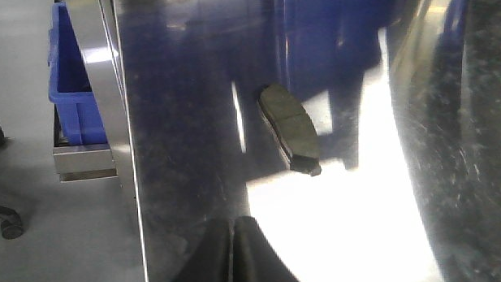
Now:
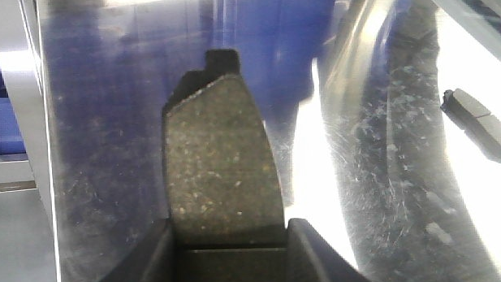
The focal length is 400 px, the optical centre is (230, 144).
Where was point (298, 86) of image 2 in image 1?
[363, 58]
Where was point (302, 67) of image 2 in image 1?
[368, 39]
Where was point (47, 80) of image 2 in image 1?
[123, 62]
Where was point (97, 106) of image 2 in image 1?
[168, 83]
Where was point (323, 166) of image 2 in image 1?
[387, 130]
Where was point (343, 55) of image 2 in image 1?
[409, 24]
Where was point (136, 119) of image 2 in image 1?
[202, 93]
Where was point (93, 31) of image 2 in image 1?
[162, 17]
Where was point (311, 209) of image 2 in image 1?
[375, 170]
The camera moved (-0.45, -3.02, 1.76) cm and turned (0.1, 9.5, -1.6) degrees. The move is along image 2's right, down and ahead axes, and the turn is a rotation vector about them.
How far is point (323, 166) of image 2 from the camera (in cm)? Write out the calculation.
Same point in image 1: (387, 130)
Lens distortion: small
With the camera's turn undone = (387, 130) rotated by (-0.1, -9.5, 1.6) degrees = (315, 135)
Disparity in y = 135 - 166 = -31 px
Pixels from centre = 135 - 144 = -9 px
Depth = (focal length · move down - pixels from centre · move ahead) / disparity = (400 · (-3.02) - (-9) · 1.76) / (-31) = (-1208 - (-15.84)) / (-31) = -1192.16 / (-31) = 38.5 cm
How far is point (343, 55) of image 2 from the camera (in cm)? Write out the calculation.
Same point in image 1: (409, 24)
Lens distortion: small
With the camera's turn undone = (409, 24) rotated by (-0.1, -9.5, 1.6) degrees = (337, 35)
Disparity in y = 35 - 55 = -20 px
Pixels from centre = 35 - 144 = -109 px
Depth = (focal length · move down - pixels from centre · move ahead) / disparity = (400 · (-3.02) - (-109) · 1.76) / (-20) = (-1208 - (-191.84)) / (-20) = -1016.16 / (-20) = 50.8 cm
